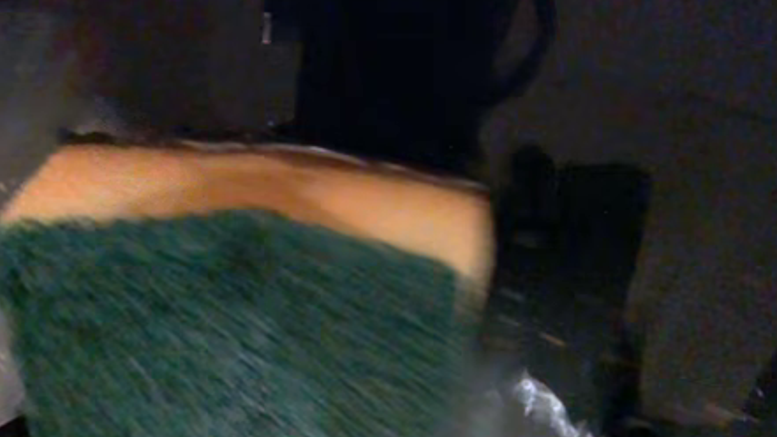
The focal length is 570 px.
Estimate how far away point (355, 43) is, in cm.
7.5
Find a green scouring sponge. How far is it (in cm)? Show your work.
Position in the image: (240, 342)
Endpoints: (25, 385), (458, 385)
Apparent span = 458 − 25 = 433 px
Real span ≈ 5.3 cm
Distance from the camera = focal length × real span / apparent span = 570 × 5.3 / 433 = 7.0 cm
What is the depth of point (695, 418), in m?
0.094
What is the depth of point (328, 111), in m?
0.079
